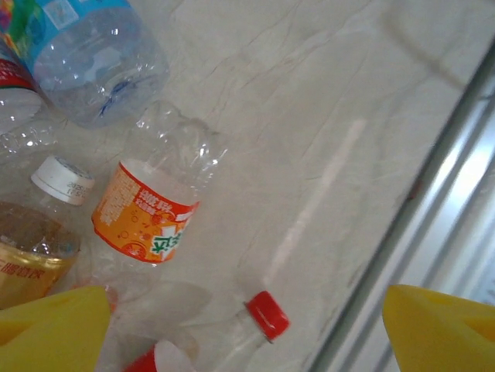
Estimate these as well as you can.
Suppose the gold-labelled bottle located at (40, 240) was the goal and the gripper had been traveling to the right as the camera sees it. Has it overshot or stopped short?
Overshot
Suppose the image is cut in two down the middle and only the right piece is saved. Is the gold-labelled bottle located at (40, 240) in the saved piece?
No
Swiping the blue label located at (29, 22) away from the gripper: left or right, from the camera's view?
Left
